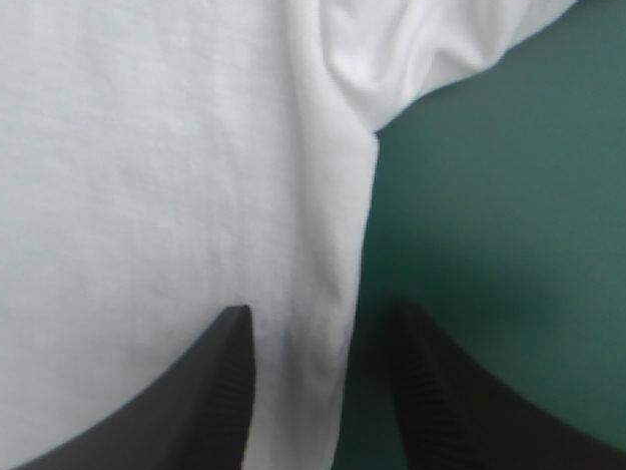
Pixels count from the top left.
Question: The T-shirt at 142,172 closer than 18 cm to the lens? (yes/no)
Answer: yes

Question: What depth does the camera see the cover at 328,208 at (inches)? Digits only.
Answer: 4.6

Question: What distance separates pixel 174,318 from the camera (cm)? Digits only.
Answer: 12.5

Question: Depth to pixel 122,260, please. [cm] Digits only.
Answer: 12.2

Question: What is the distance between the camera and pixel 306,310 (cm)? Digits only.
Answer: 12.3

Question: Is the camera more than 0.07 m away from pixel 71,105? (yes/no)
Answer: yes

